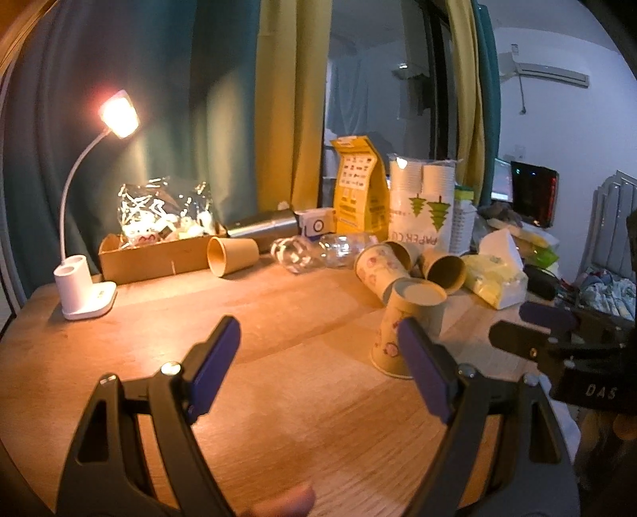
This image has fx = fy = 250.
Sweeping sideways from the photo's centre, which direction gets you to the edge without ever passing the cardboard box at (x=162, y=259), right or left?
right
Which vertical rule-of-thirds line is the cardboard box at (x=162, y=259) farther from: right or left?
right
